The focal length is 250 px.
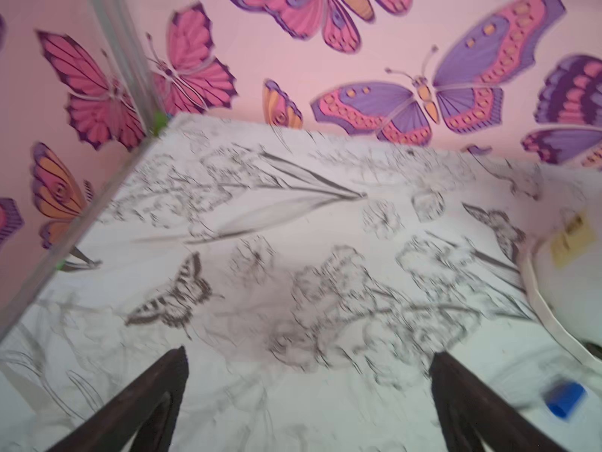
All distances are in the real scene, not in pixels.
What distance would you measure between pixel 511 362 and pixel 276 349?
0.745 feet

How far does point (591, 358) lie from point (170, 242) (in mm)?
440

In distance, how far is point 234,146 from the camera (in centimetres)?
40.8

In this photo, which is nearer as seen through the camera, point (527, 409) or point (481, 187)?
point (527, 409)

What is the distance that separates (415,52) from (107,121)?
0.474 meters

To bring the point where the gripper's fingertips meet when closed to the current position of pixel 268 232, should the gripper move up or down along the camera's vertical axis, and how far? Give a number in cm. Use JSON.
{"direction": "up", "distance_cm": 4.2}

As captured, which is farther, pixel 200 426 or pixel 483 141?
pixel 483 141

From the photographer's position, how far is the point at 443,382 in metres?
0.086

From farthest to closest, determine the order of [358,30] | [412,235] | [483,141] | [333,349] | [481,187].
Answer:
1. [483,141]
2. [481,187]
3. [358,30]
4. [412,235]
5. [333,349]

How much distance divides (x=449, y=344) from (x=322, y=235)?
17.0 centimetres

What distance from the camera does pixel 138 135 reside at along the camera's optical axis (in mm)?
472

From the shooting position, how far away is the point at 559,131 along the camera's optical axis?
39.4 centimetres

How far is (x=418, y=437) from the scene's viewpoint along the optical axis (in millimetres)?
208

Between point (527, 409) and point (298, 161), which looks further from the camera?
point (298, 161)

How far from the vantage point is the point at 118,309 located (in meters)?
0.258

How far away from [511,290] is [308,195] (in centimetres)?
26.5

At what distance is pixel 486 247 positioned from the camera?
1.041ft

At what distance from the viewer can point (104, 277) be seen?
0.275 m

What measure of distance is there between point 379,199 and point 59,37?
44.9cm

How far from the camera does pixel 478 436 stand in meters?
0.075

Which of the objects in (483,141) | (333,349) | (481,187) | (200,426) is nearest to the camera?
(200,426)

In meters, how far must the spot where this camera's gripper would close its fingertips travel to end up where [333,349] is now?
0.164

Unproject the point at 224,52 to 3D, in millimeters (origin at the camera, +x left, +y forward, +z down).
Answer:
(119, 393, -252)

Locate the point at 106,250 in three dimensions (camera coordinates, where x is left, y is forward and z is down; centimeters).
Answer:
(22.0, 29.4, 2.6)

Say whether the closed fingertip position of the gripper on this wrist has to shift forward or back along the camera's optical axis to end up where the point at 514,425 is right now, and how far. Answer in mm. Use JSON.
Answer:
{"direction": "back", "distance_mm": 35}

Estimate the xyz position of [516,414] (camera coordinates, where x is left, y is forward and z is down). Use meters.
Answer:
(-0.054, 0.063, 0.044)

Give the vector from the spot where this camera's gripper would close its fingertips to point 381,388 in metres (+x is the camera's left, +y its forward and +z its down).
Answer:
(-0.071, 0.132, 0.086)
